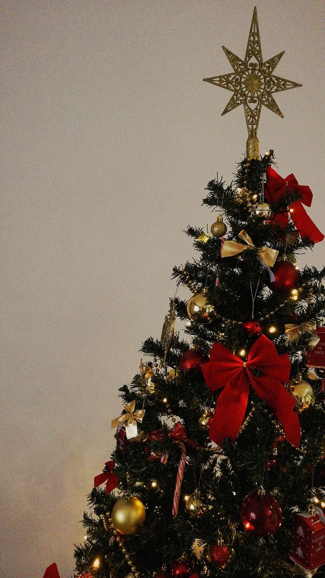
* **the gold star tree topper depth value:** 106 centimetres
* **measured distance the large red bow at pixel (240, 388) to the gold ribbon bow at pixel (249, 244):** 22 centimetres
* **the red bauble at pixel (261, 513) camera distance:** 83 centimetres
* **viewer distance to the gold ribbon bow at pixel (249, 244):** 91 centimetres
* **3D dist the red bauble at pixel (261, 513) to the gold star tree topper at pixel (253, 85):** 73 centimetres
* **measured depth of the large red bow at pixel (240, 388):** 87 centimetres
